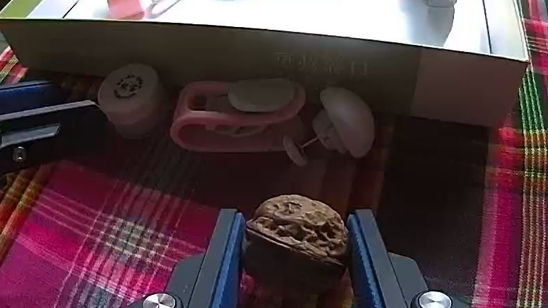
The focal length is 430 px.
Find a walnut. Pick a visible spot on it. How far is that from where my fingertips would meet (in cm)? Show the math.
Where the fingertips would meet: pixel (294, 232), depth ≈ 12.9 cm
Walnut: pixel (295, 245), depth ≈ 10.6 cm
Forward = object depth - fingertip depth = 10.6 - 12.9 = -2.3 cm
Right of the fingertips ≈ 0.0 cm
Down from the fingertips ≈ -0.3 cm
Distance = √(forward² + right² + down²) = √((-2.3)² + 0.0² + (-0.3)²) = 2.3 cm
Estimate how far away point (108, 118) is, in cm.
15.6
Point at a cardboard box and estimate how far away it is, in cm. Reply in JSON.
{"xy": [238, 39], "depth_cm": 14.6}
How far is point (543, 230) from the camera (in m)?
0.12
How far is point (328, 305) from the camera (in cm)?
11.8
